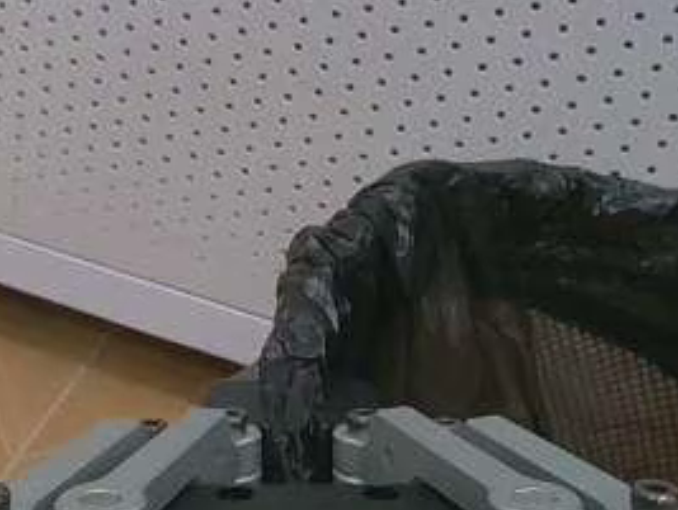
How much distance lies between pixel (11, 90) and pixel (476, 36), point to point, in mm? 293 millimeters
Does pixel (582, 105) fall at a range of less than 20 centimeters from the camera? Nope
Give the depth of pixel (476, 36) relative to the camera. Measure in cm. 54.0 centimeters
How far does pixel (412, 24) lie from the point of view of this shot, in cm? 54.3 centimeters
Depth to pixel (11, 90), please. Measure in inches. 24.3 inches
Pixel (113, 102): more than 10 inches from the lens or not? Yep
